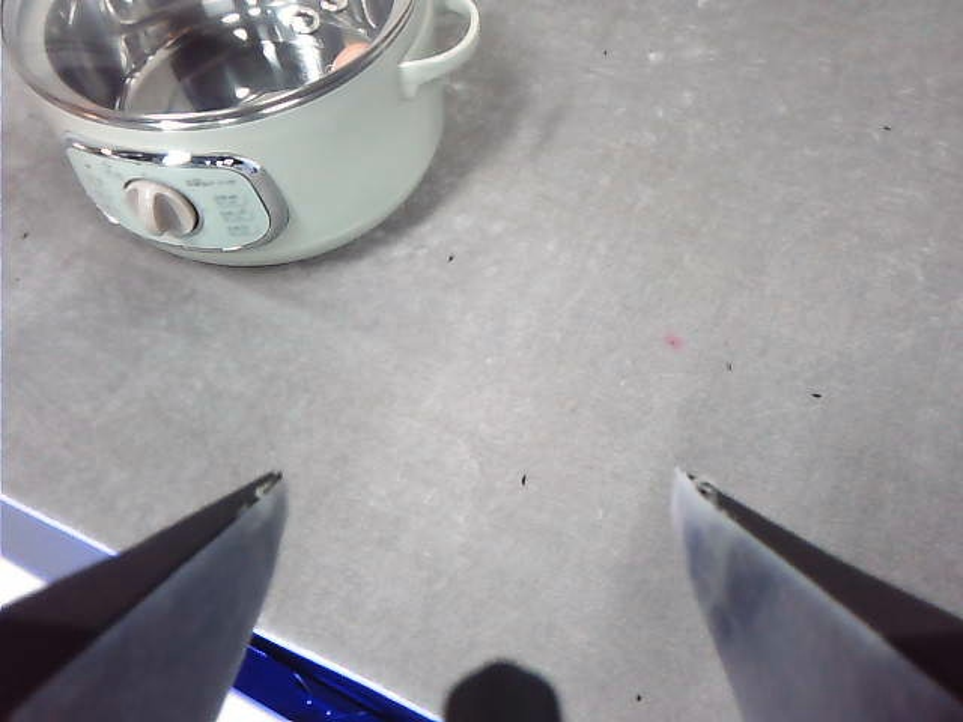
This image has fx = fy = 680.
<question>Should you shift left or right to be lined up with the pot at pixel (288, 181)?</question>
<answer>left</answer>
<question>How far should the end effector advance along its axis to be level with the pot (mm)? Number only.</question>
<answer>279</answer>
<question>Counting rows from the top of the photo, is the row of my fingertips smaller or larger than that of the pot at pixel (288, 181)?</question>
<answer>larger</answer>
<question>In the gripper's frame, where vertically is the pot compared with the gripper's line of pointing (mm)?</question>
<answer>28 up</answer>
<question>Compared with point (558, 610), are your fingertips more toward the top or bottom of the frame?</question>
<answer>top</answer>
